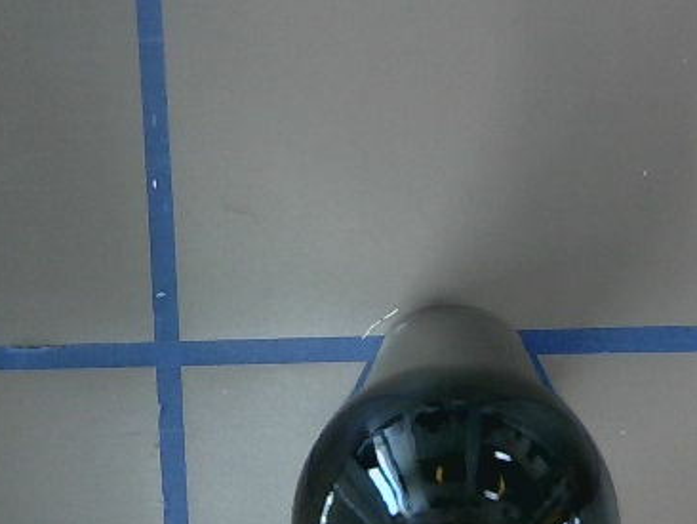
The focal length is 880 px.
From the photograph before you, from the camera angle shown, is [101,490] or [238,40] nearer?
[238,40]

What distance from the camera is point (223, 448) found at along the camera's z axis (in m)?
0.355

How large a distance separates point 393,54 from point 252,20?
5.5cm

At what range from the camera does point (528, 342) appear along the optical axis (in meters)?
0.335

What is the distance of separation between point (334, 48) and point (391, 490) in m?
0.205

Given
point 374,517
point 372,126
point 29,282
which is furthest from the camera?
point 29,282

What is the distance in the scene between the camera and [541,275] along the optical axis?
33.3 centimetres

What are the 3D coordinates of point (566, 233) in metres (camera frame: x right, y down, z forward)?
(0.083, -0.011, 0.330)

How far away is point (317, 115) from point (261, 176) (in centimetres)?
3.2

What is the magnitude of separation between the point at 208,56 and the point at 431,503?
224 mm

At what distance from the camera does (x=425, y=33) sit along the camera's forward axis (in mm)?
331

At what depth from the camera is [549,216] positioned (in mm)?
331

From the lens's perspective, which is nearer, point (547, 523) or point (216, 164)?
point (547, 523)

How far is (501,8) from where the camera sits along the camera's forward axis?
32.7 centimetres

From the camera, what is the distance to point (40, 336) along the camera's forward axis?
0.361 meters

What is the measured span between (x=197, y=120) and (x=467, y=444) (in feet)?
0.679

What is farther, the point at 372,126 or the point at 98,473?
the point at 98,473

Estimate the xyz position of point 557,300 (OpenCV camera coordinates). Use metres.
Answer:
(0.080, 0.015, 0.333)

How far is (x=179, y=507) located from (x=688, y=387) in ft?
0.677

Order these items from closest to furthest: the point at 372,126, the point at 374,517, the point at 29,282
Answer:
the point at 374,517 → the point at 372,126 → the point at 29,282

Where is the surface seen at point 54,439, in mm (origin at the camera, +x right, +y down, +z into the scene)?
(-118, 71, 364)

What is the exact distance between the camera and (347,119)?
0.338 m

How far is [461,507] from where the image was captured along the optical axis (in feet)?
0.552
